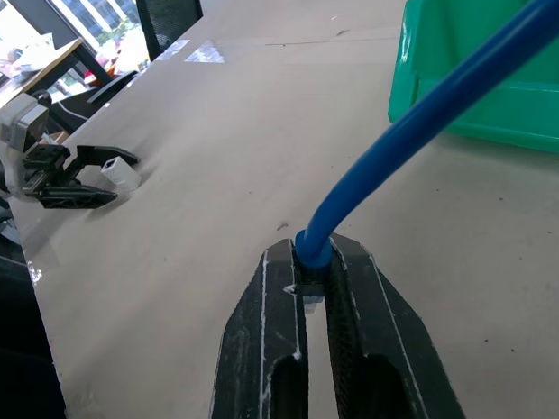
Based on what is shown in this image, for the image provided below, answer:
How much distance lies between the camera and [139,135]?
0.457 metres

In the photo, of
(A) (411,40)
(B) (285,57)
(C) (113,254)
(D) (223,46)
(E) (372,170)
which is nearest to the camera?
(E) (372,170)

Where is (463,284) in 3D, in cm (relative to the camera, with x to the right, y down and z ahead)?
(7.9, 3.2, 15.2)

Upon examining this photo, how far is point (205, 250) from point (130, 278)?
2.78 inches

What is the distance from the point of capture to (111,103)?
0.635m

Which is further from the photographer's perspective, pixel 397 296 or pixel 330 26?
pixel 330 26

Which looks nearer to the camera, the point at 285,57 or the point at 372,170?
the point at 372,170

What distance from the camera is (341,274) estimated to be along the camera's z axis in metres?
0.075

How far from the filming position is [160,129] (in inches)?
17.12

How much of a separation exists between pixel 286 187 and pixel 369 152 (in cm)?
18.5

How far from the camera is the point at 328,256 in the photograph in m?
0.081

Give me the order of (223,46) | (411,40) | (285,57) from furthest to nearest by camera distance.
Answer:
(223,46), (285,57), (411,40)

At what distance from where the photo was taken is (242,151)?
0.307 m

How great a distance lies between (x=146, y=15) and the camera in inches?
39.95

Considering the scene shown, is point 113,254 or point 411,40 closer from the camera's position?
point 411,40

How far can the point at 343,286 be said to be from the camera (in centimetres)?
7.2

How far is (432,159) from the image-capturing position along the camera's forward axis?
20.3 cm

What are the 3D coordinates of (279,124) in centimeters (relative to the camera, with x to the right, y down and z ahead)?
(0.0, -7.3, 30.6)

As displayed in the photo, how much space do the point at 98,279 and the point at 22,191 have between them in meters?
0.159

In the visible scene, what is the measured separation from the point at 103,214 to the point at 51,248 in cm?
7.0

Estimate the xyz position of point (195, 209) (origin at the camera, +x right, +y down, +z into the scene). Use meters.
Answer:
(-0.068, 0.000, 0.286)

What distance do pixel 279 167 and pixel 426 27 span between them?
0.422ft

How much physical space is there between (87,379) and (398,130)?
9.83 inches
